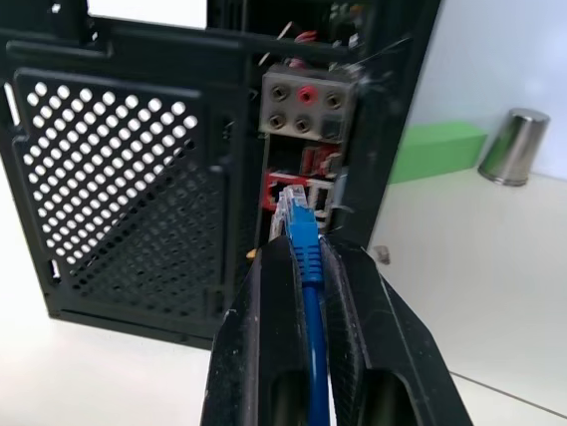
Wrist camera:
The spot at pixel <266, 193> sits 0.185 m from the camera.
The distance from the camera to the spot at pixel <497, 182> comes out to 0.511 m.
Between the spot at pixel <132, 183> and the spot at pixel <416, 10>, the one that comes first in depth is the spot at pixel <416, 10>.
